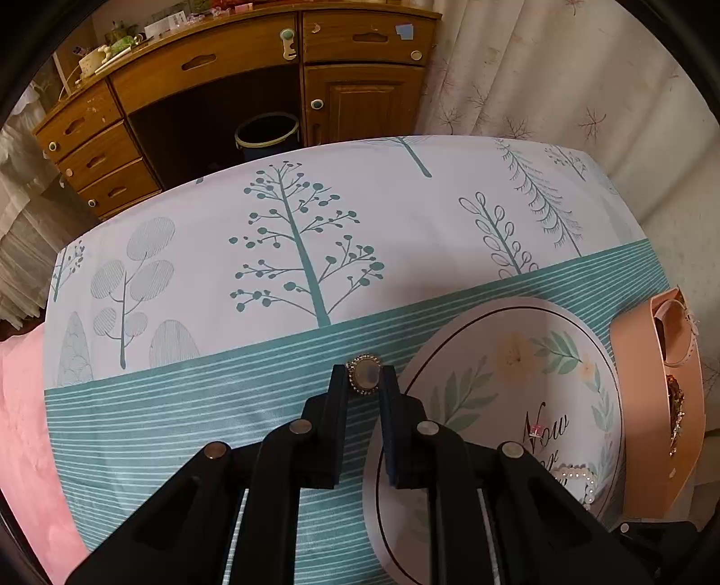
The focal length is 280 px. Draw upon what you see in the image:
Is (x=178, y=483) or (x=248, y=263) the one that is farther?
(x=248, y=263)

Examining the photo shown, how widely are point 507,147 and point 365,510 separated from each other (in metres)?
0.311

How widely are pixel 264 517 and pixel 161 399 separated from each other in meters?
0.112

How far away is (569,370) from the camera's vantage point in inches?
5.42

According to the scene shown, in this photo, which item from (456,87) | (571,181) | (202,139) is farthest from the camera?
(202,139)

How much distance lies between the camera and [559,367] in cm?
13.8

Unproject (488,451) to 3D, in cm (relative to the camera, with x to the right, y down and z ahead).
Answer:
(4.0, 4.5, 7.0)

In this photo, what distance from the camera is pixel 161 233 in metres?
0.151

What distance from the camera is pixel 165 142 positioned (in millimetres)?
626

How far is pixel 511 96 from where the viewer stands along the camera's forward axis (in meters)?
0.347

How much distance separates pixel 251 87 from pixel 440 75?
23.63 inches

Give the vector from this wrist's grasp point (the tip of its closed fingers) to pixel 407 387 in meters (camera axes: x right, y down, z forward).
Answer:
(0.024, 0.005, -0.001)

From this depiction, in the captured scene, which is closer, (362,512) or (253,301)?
(362,512)

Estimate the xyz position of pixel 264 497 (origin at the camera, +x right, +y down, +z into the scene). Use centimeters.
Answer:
(-2.2, 4.4, 5.0)

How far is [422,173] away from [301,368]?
0.156 m

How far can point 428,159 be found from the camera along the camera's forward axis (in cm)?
19.0

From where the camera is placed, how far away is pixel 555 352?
0.142m

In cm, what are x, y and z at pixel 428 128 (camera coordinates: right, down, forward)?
(20.2, -51.7, 67.1)

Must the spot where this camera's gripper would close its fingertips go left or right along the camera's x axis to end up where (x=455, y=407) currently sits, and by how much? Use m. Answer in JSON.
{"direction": "right", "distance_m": 0.049}

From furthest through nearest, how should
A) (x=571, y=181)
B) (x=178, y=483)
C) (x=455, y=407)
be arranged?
(x=571, y=181) → (x=455, y=407) → (x=178, y=483)

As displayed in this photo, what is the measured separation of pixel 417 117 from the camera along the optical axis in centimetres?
69.8

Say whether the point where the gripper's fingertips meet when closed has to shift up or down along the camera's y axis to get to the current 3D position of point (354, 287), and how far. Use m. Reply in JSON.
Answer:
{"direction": "up", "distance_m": 0.044}

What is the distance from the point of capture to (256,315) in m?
0.137

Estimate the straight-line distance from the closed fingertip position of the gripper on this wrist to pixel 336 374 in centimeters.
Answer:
2.1

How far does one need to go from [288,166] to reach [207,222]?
6.9 cm

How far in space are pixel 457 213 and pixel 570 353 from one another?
12.2 cm

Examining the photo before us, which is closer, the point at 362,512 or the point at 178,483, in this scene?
the point at 178,483
